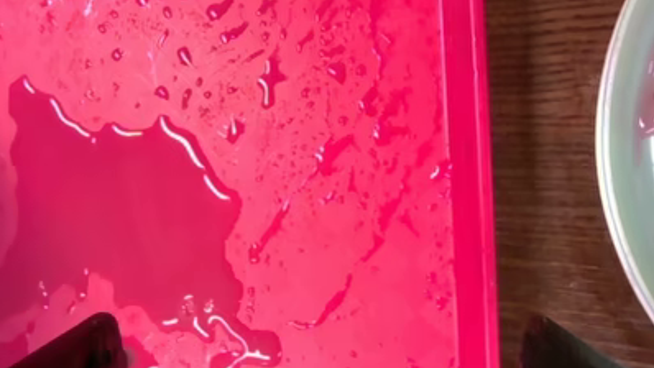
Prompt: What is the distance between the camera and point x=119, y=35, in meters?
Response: approximately 0.216 meters

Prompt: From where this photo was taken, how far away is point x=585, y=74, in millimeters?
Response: approximately 158 millimeters

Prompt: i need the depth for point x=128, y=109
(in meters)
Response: approximately 0.218 meters

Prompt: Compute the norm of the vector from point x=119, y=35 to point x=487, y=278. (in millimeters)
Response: approximately 170 millimeters

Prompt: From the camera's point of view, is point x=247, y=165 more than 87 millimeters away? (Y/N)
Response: Y

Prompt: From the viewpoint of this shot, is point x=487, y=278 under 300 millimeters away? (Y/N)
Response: Y

